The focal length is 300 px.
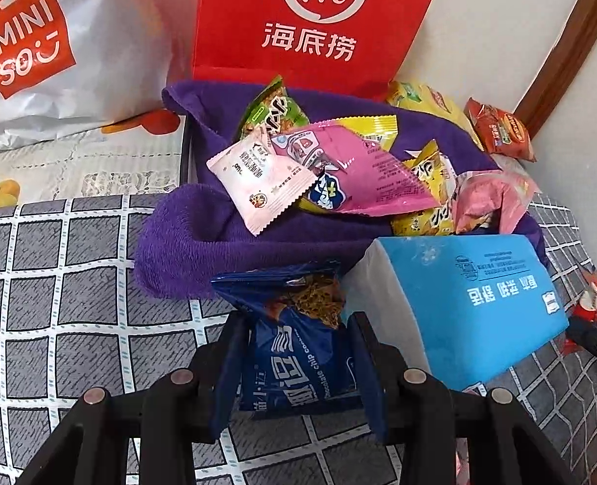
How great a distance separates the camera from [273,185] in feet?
0.610

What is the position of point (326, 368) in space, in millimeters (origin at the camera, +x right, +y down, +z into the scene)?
(11, 48, 108)

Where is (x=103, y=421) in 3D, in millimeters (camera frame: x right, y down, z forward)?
(-49, 45, 53)

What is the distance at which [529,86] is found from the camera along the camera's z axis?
460mm

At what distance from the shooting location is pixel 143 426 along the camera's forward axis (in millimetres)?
54

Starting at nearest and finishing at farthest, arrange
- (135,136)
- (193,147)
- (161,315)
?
(161,315) < (193,147) < (135,136)

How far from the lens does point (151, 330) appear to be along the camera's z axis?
0.140 metres

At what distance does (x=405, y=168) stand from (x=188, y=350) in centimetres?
17.0

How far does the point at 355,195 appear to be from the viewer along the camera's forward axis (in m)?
0.184

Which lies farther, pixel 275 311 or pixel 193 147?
pixel 193 147

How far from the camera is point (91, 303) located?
0.133 metres

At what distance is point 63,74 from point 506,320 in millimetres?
359

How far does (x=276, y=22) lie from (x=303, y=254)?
227 millimetres

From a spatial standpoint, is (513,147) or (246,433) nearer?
(246,433)

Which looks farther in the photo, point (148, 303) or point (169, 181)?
point (169, 181)

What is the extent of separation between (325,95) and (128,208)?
0.229 m

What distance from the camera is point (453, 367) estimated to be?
11.0cm

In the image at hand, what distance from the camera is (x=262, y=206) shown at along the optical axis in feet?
0.607

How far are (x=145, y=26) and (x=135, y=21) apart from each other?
0.046 ft

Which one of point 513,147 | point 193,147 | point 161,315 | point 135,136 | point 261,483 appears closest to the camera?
point 261,483

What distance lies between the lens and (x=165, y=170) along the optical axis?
0.216 meters

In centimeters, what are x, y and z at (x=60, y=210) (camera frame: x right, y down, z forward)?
(-15.8, -2.1, 15.3)

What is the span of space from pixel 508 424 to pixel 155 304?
0.163 meters
